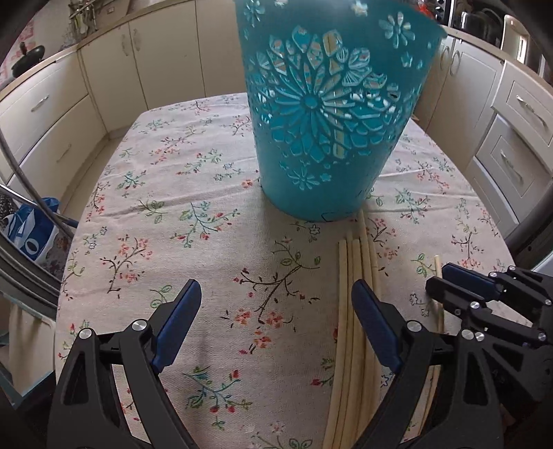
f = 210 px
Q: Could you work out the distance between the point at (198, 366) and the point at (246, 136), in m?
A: I'd say 0.238 metres.
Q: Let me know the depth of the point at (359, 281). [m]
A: I'd estimate 0.109 metres.
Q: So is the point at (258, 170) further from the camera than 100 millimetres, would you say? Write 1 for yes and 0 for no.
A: 1
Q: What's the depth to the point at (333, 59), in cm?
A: Maybe 6.5 centimetres.
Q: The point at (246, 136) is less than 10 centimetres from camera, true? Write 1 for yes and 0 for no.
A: 0
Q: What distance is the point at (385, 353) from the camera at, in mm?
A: It's 67 millimetres away.
